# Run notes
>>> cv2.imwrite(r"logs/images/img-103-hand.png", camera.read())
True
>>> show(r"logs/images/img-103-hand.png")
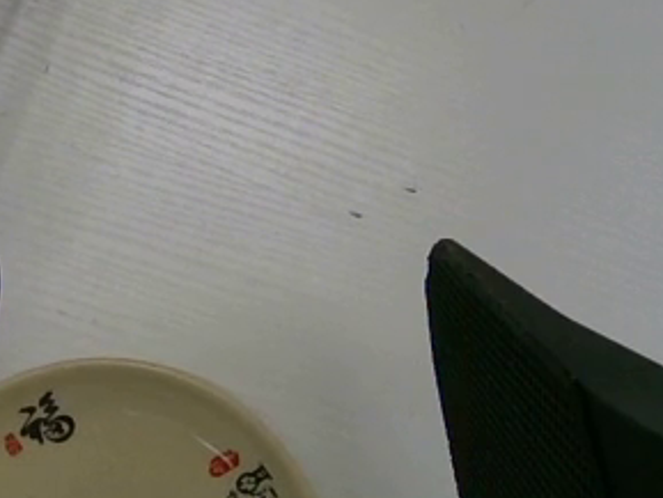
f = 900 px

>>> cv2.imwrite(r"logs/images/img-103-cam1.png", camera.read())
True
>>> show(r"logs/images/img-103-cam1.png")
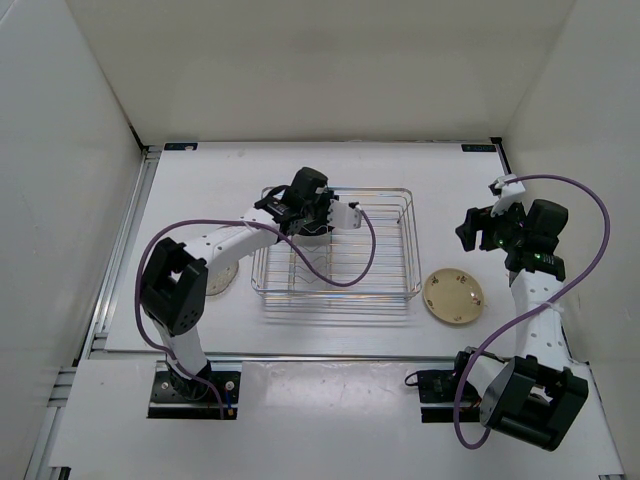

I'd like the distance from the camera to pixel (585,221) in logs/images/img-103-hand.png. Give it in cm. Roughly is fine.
Looks like 34 cm.
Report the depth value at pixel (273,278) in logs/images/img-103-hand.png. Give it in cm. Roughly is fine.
Roughly 33 cm.
